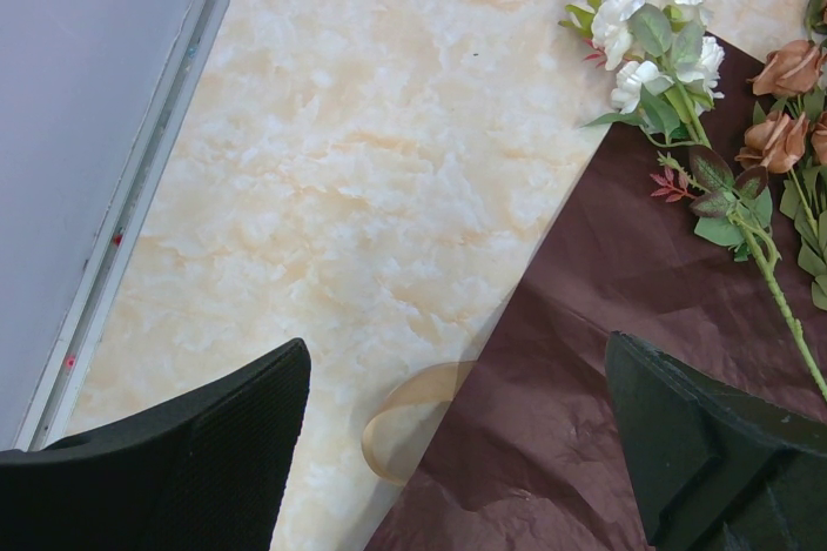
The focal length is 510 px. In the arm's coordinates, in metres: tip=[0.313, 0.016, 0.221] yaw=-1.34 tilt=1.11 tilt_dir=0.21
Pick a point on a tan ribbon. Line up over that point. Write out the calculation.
Tan ribbon: at (432, 387)
Spot straight below the gripper: (446, 381)
Error right in the image ≈ -0.008 m
Error up in the image ≈ -0.004 m
Image right, in the arm's axes = (cos(yaw), sin(yaw)) = (cos(-1.34), sin(-1.34)) = (0.229, -0.973)
Image up, in the arm's axes = (-sin(yaw), cos(yaw)) = (0.973, 0.229)
Move = error right · image right + error up · image up = -0.008 · (0.229, -0.973) + (-0.004) · (0.973, 0.229) = (-0.006, 0.007) m
New position = tip + move = (0.313, 0.016) + (-0.006, 0.007) = (0.307, 0.023) m
Length of the move = √((-0.006)² + 0.007²) = 0.009 m
Already lined up (within 0.02 m)? 0.009 < 0.02, so yes
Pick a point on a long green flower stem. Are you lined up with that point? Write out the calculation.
Long green flower stem: at (751, 232)
Spot straight below the gripper: (446, 381)
Error right in the image ≈ 0.211 m
Error up in the image ≈ 0.101 m
Image right, in the arm's axes = (cos(yaw), sin(yaw)) = (cos(-1.34), sin(-1.34)) = (0.229, -0.973)
Image up, in the arm's axes = (-sin(yaw), cos(yaw)) = (0.973, 0.229)
Move = error right · image right + error up · image up = 0.211 · (0.229, -0.973) + 0.101 · (0.973, 0.229) = (0.147, -0.182) m
New position = tip + move = (0.313, 0.016) + (0.147, -0.182) = (0.460, -0.166) m
Length of the move = √(0.147² + (-0.182)²) = 0.234 m
Lined up (within 0.02 m)? 0.234 ≥ 0.02, so no
